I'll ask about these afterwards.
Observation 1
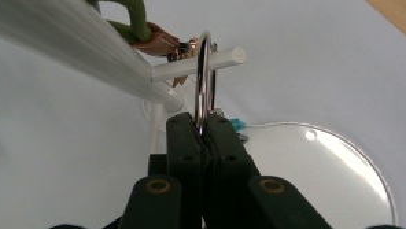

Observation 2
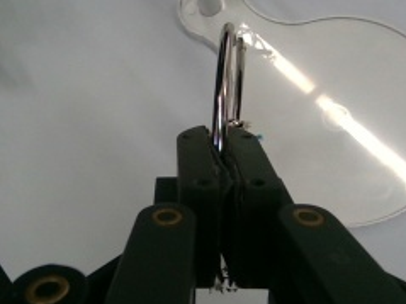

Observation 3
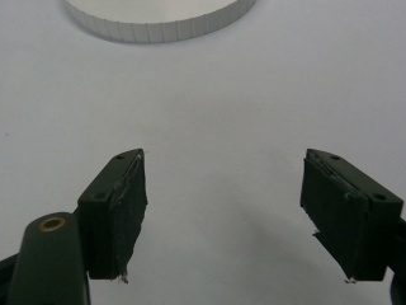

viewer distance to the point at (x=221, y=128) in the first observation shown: 111 millimeters
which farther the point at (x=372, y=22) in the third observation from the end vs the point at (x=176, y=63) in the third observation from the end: the point at (x=372, y=22) in the third observation from the end
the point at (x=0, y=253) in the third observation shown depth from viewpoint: 124 millimeters
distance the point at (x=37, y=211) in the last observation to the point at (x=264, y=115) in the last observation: 131 millimeters
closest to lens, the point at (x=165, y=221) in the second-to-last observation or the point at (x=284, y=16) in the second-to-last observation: the point at (x=165, y=221) in the second-to-last observation
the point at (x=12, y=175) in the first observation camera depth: 296 millimeters
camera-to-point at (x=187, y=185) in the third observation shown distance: 140 millimeters
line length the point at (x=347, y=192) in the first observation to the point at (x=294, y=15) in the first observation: 162 millimeters
